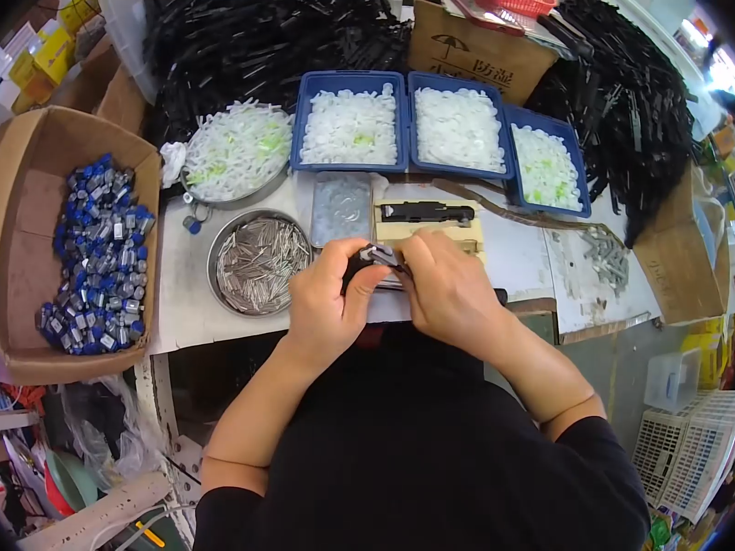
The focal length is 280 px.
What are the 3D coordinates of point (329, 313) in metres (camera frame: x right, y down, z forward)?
(-0.028, 0.027, 0.203)

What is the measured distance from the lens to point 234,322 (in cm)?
32.9

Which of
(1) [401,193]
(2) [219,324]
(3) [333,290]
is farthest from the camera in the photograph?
(1) [401,193]

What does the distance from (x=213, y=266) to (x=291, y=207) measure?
0.438 ft

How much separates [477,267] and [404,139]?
19.2cm

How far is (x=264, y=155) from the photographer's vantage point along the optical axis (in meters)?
0.34

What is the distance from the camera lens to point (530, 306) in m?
0.35

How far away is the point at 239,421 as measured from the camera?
9.50 inches

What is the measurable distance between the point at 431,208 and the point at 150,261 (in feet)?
1.28

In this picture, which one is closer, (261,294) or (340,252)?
(340,252)

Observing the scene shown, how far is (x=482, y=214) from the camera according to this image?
370 millimetres

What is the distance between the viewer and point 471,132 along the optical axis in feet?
1.12

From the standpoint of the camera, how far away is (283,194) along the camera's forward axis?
369 millimetres

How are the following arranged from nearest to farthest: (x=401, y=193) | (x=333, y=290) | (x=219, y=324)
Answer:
(x=333, y=290) → (x=219, y=324) → (x=401, y=193)

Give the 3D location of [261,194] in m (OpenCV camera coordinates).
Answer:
(-0.144, -0.111, 0.356)

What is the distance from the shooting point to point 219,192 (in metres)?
0.35

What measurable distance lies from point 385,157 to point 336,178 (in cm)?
7.0

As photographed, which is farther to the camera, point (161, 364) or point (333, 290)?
point (161, 364)

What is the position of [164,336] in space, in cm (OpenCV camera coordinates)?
(-28.6, 8.5, 31.8)

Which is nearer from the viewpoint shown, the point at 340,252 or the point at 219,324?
the point at 340,252

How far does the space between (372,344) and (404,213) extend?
27.51 inches

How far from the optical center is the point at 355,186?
1.208ft

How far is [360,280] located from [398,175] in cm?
22.3
